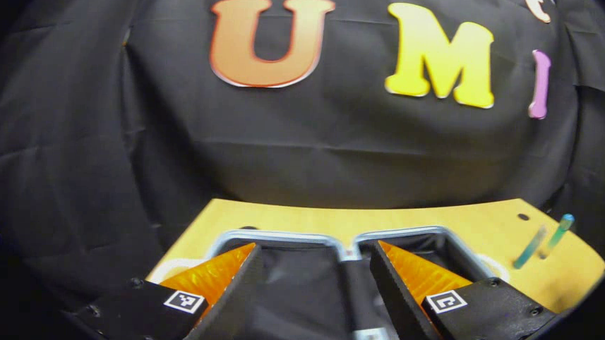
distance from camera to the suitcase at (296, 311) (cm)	25.7
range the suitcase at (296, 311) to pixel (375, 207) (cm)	41.6
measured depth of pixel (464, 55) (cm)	42.0
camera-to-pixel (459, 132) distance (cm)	50.1
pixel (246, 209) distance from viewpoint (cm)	57.4
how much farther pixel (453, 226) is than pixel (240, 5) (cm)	8.7
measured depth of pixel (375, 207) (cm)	59.7
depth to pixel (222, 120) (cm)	50.7
